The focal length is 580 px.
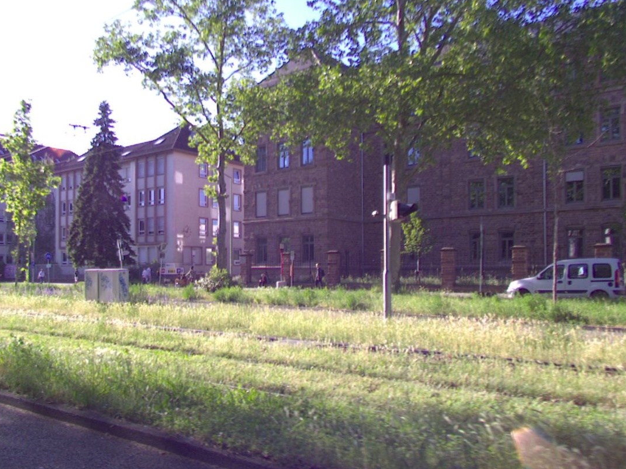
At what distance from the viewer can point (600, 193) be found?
4142cm

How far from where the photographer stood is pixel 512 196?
44.3 m

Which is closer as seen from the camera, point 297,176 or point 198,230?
point 297,176

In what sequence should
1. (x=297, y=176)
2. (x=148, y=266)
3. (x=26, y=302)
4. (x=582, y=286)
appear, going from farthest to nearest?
(x=148, y=266) → (x=297, y=176) → (x=582, y=286) → (x=26, y=302)

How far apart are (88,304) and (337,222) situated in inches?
1230

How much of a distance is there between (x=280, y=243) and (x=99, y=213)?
19.6 meters

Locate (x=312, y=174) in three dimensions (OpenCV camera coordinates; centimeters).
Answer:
(-20, -460, 4658)

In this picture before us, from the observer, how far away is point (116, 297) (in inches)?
687

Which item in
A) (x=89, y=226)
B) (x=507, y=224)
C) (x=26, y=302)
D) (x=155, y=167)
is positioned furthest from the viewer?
(x=155, y=167)

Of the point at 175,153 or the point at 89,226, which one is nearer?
the point at 89,226

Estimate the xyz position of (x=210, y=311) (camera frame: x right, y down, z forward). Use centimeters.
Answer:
(-271, 197, 1506)

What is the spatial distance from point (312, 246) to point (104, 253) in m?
22.4

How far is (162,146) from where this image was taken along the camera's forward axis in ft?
210

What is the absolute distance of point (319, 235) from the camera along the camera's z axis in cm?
4598

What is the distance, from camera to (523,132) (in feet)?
85.4

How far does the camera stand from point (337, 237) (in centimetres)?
4702

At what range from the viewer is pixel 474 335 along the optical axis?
425 inches

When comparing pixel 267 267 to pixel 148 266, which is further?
pixel 148 266

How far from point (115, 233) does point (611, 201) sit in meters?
41.5

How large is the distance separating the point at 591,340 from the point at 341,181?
124ft

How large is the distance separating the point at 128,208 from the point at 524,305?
57.9 metres

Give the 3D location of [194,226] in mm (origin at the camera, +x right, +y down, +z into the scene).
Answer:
(-13349, -865, 64237)

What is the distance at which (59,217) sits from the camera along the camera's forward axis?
73.0 meters
